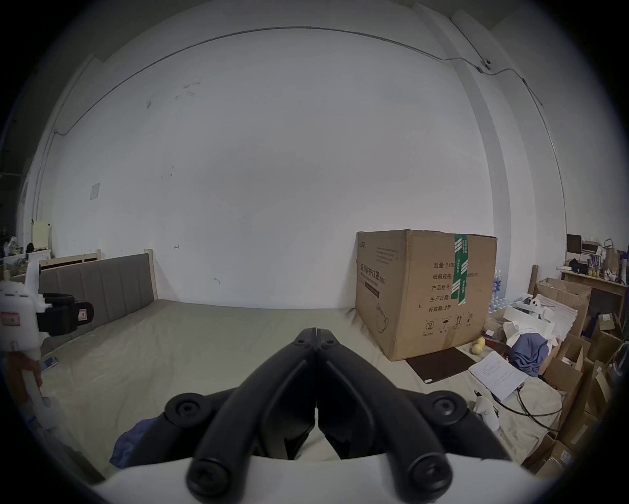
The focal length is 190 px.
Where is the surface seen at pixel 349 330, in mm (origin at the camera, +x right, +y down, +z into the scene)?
(178, 391, 870)

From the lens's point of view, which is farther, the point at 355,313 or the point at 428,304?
the point at 355,313

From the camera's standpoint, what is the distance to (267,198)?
1.123 metres

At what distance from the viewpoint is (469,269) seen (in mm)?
579

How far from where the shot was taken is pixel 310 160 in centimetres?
111.6

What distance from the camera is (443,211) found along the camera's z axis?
120.4cm

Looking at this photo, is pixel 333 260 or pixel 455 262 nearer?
pixel 455 262

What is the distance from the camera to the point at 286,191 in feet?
3.694

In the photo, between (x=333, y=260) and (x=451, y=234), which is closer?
(x=451, y=234)

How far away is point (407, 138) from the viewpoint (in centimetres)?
113.4

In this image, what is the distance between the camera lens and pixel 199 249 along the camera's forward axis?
44.01 inches

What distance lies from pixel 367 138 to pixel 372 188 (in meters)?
0.374

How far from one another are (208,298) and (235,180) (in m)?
0.820

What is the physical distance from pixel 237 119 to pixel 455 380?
1.846m

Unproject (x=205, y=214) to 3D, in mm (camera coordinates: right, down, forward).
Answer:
(-731, -257, 1102)

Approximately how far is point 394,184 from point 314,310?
1007 millimetres

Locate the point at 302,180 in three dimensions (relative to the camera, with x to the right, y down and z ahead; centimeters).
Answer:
(-7.1, -45.2, 112.6)

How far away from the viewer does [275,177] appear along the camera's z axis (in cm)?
111.3

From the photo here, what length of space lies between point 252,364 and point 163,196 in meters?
1.318

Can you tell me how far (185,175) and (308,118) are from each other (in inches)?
38.07

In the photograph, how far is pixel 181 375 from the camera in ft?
1.410
